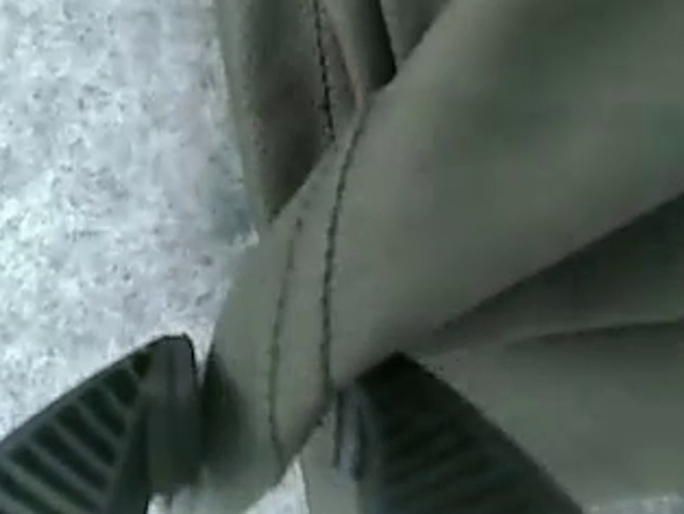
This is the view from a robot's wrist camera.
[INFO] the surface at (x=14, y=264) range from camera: 0.14 meters
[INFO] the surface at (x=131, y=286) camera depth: 0.14 meters
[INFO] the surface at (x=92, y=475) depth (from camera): 0.10 meters
